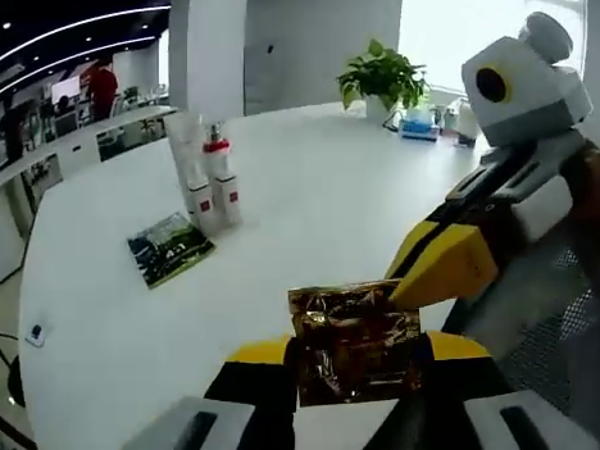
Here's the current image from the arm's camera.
Seen from the camera, which is farther off, the spot at pixel (260, 192) or the spot at pixel (196, 357)?
Answer: the spot at pixel (260, 192)
What's the z-distance of the spot at pixel (323, 219) from the camera?
Answer: 42.4 cm
What's the distance from my viewpoint to the spot at pixel (366, 144)?
Answer: 78.4 cm
how far is the spot at pixel (194, 266) from the spot at pixel (366, 144) in real life
Answer: 63.4 cm
The spot at pixel (194, 266) is further than the spot at pixel (298, 418) by how much?
Answer: 16.3 cm
At what distance from the camera does the spot at pixel (577, 137) appear?
Answer: 7.7 cm
Can you measure the spot at pixel (196, 357) to the spot at pixel (323, 219)?
Answer: 27.7 cm
Give me the direct distance from the spot at pixel (577, 137) to the spot at pixel (260, 192).
Answer: 48.6 cm
